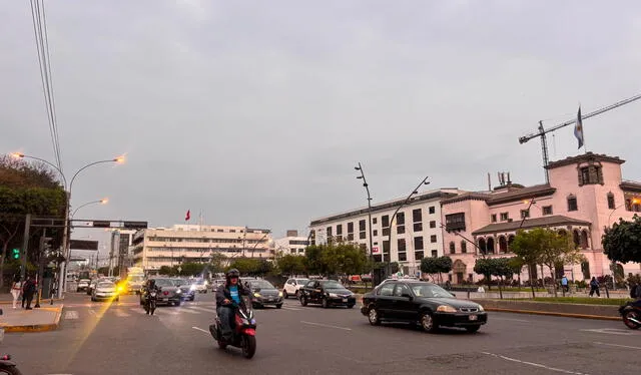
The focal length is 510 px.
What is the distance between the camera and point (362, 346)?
1143cm

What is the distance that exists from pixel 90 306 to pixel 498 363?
1098 inches

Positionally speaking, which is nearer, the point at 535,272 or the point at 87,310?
the point at 87,310

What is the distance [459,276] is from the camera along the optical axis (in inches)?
2886

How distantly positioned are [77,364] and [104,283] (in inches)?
1248

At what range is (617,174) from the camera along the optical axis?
62594mm

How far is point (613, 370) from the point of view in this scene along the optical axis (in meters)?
8.30

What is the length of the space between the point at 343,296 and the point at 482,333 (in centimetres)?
1375

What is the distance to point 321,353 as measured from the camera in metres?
10.4

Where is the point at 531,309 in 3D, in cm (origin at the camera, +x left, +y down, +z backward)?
(-963, 556, -2317)

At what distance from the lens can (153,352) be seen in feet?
34.9

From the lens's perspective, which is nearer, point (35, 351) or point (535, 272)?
point (35, 351)

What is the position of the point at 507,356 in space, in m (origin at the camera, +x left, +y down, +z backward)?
(-3.62, 3.27, -9.83)

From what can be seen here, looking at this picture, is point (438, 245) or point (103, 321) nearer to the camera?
point (103, 321)

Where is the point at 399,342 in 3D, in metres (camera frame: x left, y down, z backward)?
(-1.87, 3.69, -12.09)

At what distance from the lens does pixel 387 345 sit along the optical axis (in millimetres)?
11539

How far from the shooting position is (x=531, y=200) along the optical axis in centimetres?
6700

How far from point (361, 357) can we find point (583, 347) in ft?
16.6

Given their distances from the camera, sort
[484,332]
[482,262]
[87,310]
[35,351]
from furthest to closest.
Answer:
[482,262], [87,310], [484,332], [35,351]

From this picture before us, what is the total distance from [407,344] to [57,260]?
4434 centimetres

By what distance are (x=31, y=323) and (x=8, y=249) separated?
4011 centimetres

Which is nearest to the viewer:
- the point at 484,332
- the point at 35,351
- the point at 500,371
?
the point at 500,371

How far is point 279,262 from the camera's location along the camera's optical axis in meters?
72.8
